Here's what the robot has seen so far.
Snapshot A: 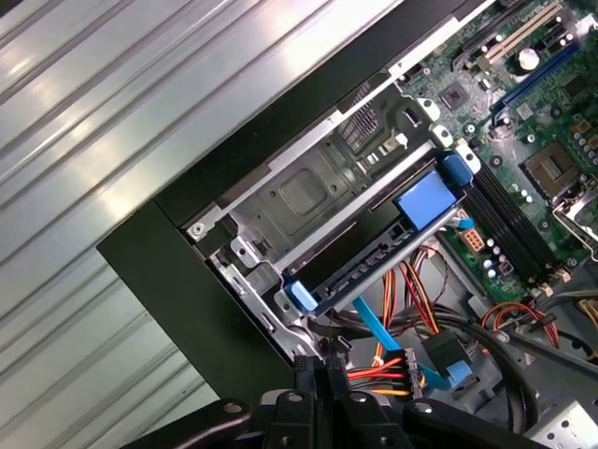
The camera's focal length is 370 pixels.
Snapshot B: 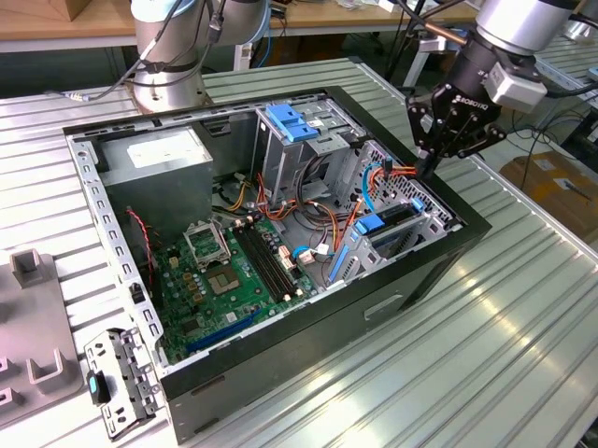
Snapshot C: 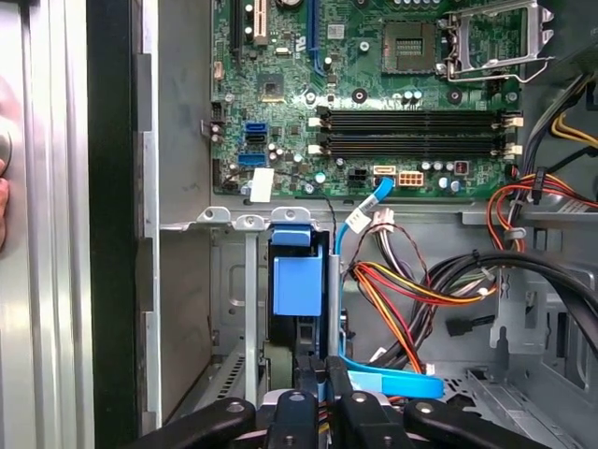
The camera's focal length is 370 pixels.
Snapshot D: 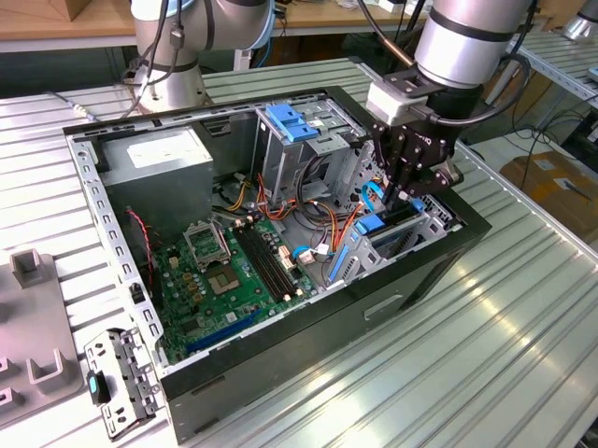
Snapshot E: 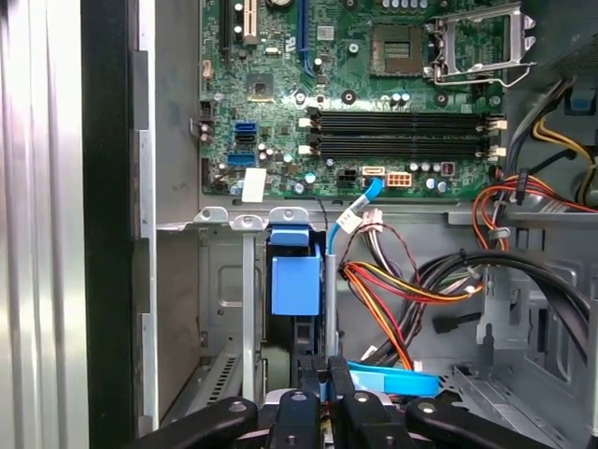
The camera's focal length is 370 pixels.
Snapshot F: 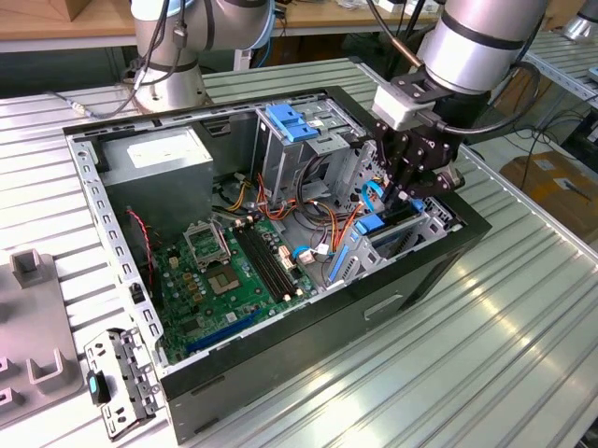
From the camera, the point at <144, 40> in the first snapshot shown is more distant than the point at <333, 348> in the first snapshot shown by six centimetres.
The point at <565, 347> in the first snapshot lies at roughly thirty-six centimetres from the camera.
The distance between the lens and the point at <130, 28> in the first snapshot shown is thirty-five centimetres.
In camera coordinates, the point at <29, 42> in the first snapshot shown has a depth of thirty-four centimetres.
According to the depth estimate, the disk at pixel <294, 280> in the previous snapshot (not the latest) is seventeen centimetres from the camera.
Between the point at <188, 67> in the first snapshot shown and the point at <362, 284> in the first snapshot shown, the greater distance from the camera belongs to the point at <188, 67> in the first snapshot shown.
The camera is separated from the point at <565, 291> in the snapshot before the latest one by twenty-one centimetres.
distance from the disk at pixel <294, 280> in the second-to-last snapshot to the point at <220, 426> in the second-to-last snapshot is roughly eight centimetres
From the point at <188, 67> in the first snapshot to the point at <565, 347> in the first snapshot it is forty-six centimetres.
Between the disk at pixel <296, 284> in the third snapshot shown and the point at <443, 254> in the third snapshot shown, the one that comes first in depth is the disk at pixel <296, 284> in the third snapshot shown.
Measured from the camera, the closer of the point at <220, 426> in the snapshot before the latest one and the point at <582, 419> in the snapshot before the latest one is the point at <220, 426> in the snapshot before the latest one.
